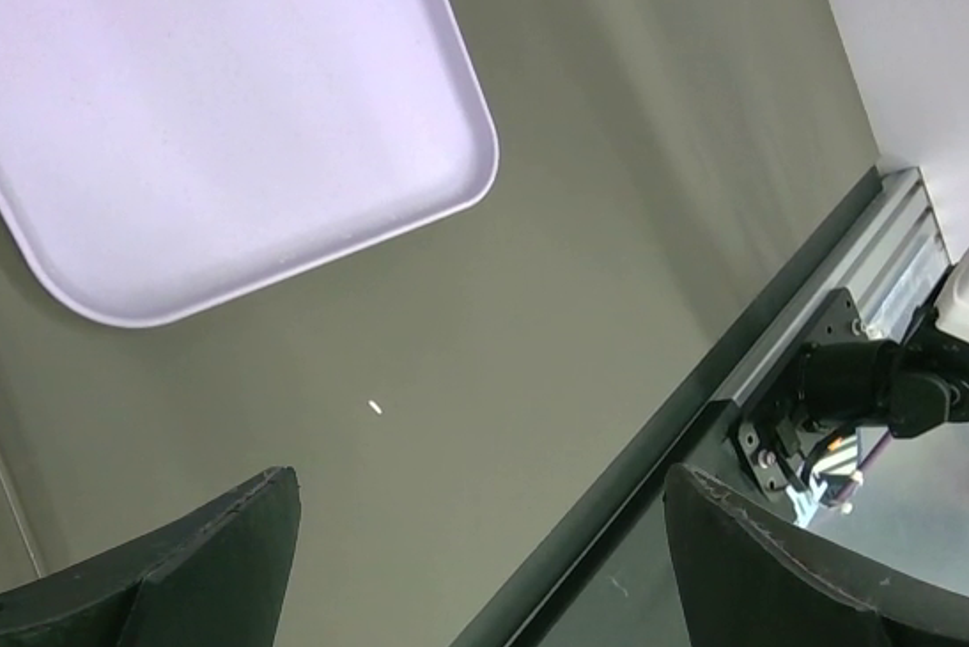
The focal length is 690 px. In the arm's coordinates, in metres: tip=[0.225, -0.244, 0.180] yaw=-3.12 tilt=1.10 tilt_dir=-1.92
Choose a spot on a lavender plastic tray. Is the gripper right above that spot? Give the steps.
Lavender plastic tray: pixel (201, 130)
Going straight down, the gripper lands at: (249, 477)
Error right in the image ≈ -0.027 m
Error up in the image ≈ 0.139 m
Image right, in the arm's axes = (cos(yaw), sin(yaw)) = (cos(-3.12), sin(-3.12)) = (-1.000, -0.022)
Image up, in the arm's axes = (-sin(yaw), cos(yaw)) = (0.022, -1.000)
Move = error right · image right + error up · image up = -0.027 · (-1.000, -0.022) + 0.139 · (0.022, -1.000) = (0.030, -0.138) m
Target = tip + move = (0.225, -0.244) + (0.030, -0.138) = (0.255, -0.382) m
Length of the move = √(0.030² + (-0.138)²) = 0.141 m
Lined up (within 0.02 m)? 0.141 ≥ 0.02, so no
